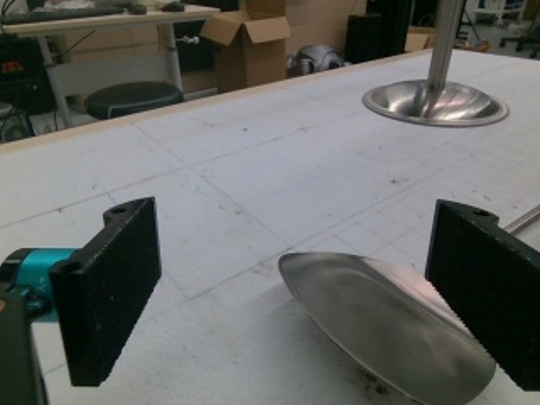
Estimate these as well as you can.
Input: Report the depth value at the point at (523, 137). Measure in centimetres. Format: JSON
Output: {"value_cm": 33.0}
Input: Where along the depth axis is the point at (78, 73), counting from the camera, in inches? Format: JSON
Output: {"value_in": 65.5}
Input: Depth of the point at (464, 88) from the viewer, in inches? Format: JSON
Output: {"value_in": 16.3}
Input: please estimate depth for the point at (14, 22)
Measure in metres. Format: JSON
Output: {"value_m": 1.239}
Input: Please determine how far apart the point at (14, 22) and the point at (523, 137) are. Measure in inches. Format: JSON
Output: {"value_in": 61.0}
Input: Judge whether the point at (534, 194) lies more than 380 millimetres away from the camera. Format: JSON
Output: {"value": false}
